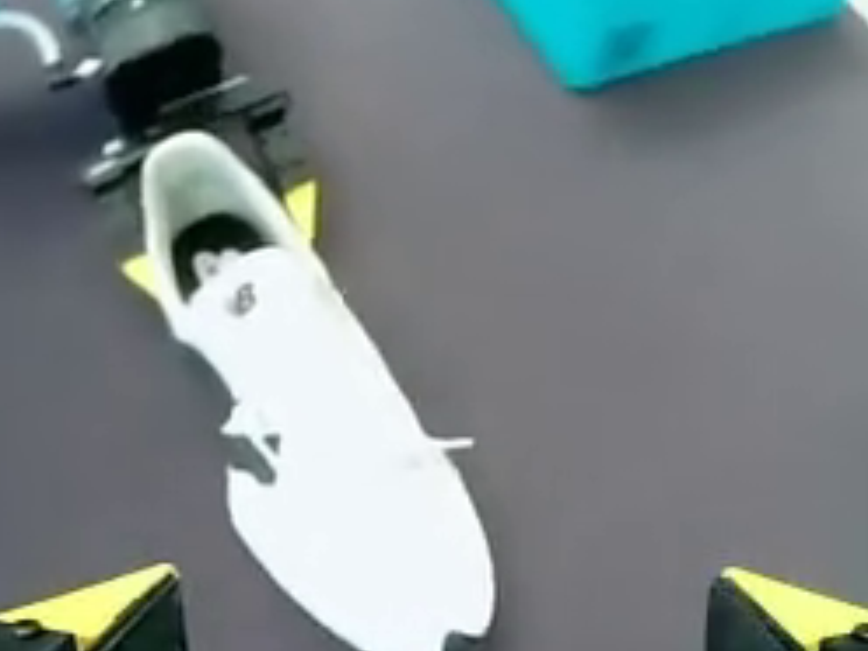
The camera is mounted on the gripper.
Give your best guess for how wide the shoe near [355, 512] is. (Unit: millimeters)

91 millimeters

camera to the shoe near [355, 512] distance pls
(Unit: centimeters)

32.0 centimeters

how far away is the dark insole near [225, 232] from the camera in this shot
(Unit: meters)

0.405 meters

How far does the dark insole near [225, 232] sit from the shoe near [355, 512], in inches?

7.1 inches

